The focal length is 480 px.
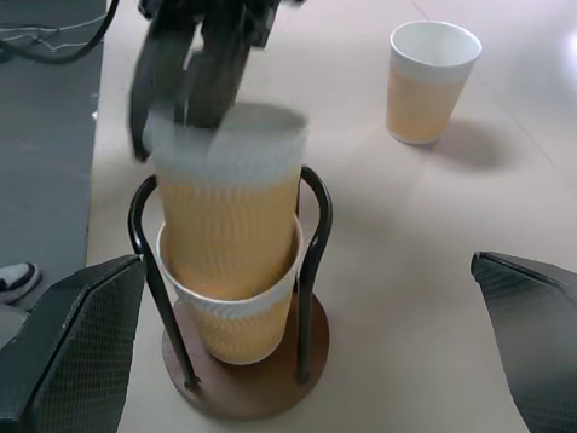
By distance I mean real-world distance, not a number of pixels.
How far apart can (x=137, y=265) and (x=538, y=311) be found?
0.075 metres

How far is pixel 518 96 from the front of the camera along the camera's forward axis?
1.553ft

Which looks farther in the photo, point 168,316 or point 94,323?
point 168,316

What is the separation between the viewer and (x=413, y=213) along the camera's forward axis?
0.371 m

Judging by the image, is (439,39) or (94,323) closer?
(94,323)

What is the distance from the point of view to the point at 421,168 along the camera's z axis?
406mm

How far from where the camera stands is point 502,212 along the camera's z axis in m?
0.373

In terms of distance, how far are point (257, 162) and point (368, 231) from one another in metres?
0.197

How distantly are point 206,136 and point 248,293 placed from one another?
8.3 centimetres

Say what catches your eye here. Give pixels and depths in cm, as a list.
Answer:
- tan paper cup (228, 201): 18.4 cm

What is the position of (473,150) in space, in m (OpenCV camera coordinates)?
(0.160, -0.057, 0.422)

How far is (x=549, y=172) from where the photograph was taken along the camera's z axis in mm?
403

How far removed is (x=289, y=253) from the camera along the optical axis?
0.227 m

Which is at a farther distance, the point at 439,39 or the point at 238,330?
the point at 439,39

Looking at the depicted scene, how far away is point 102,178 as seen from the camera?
0.387 metres

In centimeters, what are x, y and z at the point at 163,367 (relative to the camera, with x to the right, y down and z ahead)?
(-7.4, 9.0, 28.0)

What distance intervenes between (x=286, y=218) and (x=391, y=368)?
0.134 metres

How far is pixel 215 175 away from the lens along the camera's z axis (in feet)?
0.577
